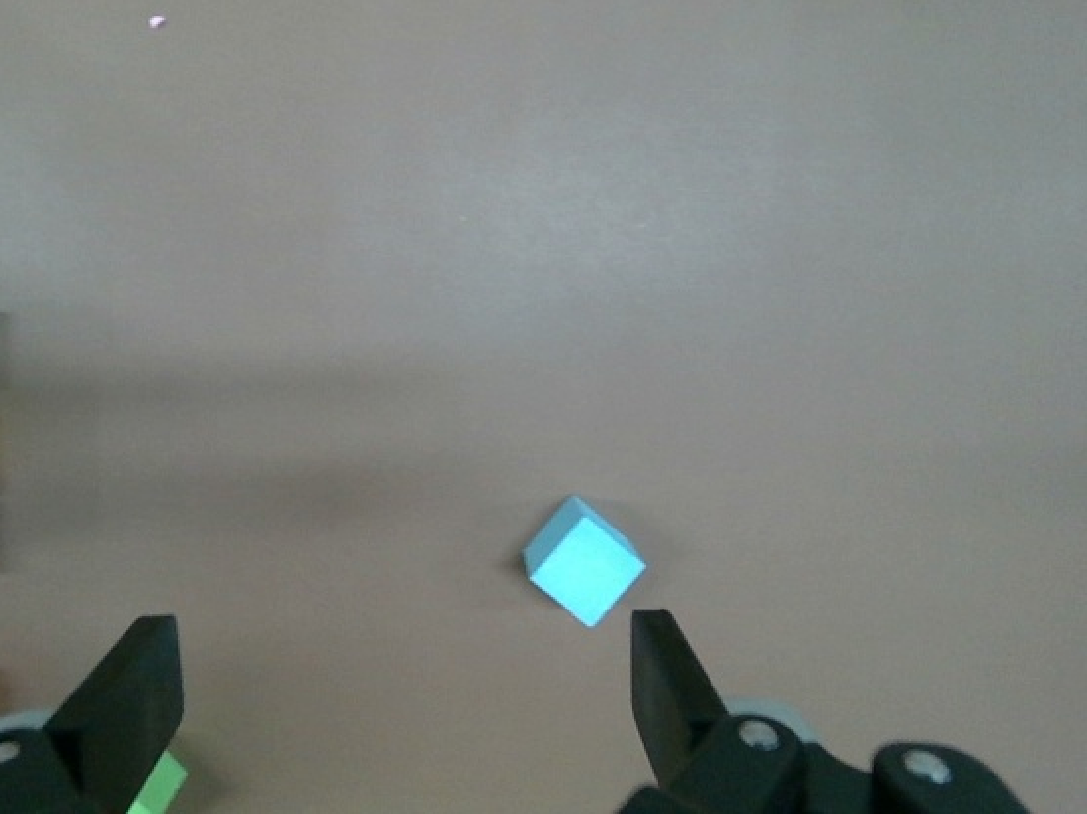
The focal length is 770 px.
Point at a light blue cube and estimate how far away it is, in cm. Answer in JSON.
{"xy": [580, 558], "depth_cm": 54.8}
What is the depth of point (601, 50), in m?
0.58
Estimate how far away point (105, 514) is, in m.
0.60
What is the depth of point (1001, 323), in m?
0.60
